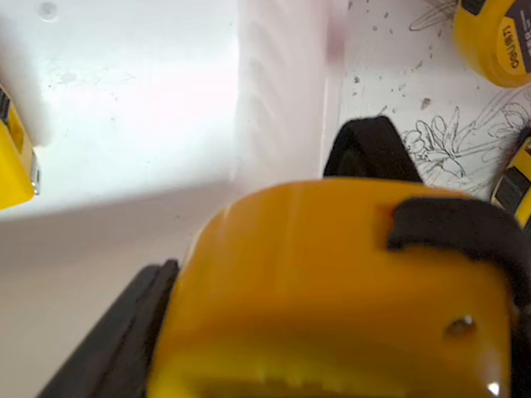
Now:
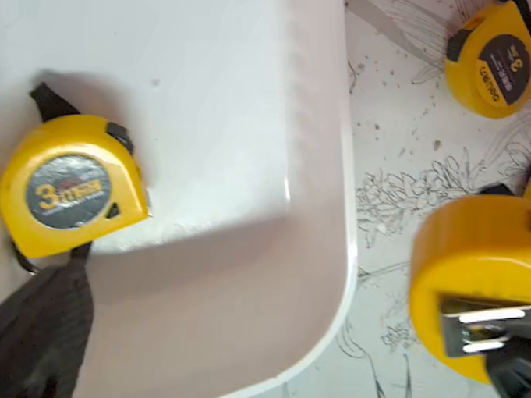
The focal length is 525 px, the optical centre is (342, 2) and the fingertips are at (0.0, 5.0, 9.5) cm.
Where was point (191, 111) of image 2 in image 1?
[102, 52]
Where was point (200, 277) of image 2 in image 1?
[111, 249]
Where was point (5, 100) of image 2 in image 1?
out of view
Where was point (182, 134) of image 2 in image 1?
[88, 82]
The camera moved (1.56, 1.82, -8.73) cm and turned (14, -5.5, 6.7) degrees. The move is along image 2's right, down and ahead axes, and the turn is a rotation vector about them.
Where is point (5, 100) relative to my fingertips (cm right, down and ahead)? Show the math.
Same point in image 1: out of view, so can't triangulate
Estimated depth ≈ 24.6 cm
Right of the camera ≈ -15.8 cm
Down from the camera ≈ 4.3 cm
From the fingertips = (right, down, depth) − fingertips = (-15.8, 4.3, 24.6) − (0.0, 5.0, 9.5) = (-15.8, -0.7, 15.1) cm
Would the fingertips close on that exact spot? no
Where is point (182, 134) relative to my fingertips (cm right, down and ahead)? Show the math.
Same point in image 1: (88, 82)
Lens distortion: small
Corrected for the turn = (88, 82) rotated by (-14, 5.5, -6.7) degrees = (150, 243)
Shift in y = 243 − 134 = 109 px
Pixels from centre = 243 − 2 = 241 px
Depth = (focal length × move down − pixels from centre × move ahead) ÷ shift = (525 × 1.82 − 241 × (-8.73)) ÷ 109 = (955.5 − (-2103.93)) ÷ 109 = 3059.43 ÷ 109 = 28.1 cm
Right of the camera ≈ -8.5 cm
Down from the camera ≈ 6.6 cm
From the fingertips = (right, down, depth) − fingertips = (-8.5, 6.6, 28.1) − (0.0, 5.0, 9.5) = (-8.5, 1.6, 18.6) cm
Would the fingertips close on that exact spot? no
